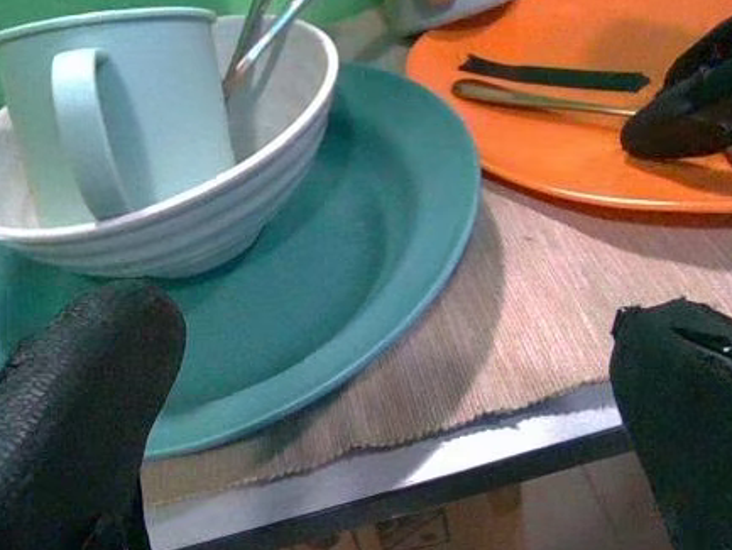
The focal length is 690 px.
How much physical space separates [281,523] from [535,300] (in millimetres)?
110

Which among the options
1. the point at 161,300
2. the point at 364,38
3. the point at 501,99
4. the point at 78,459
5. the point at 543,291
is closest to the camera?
the point at 78,459

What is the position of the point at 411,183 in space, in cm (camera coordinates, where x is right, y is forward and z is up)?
(1.7, 26.7, 3.5)

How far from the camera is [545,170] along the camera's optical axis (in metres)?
0.272

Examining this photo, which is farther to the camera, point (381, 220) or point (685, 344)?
point (381, 220)

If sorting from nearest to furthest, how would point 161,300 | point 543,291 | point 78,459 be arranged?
point 78,459 < point 161,300 < point 543,291

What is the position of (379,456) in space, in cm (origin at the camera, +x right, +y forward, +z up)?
(0.4, 21.0, -5.5)

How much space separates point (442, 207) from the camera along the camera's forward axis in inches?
9.55

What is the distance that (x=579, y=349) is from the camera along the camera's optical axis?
221mm

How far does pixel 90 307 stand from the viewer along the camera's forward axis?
82 mm

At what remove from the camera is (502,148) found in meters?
0.289

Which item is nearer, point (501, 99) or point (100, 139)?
point (100, 139)

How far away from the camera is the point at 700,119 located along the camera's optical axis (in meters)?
0.240

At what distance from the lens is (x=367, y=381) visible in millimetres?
227

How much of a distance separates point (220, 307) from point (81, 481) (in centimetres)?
19.3

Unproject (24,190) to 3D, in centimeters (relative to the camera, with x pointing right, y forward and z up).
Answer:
(-13.3, 26.2, 3.3)

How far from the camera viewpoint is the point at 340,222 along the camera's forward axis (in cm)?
27.9

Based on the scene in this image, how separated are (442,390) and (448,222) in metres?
0.056

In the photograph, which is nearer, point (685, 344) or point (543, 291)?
point (685, 344)

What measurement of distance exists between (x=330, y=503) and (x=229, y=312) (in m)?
0.085

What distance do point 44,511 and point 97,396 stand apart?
0.013 meters

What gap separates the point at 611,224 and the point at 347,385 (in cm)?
11.4

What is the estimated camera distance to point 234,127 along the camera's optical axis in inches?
11.15
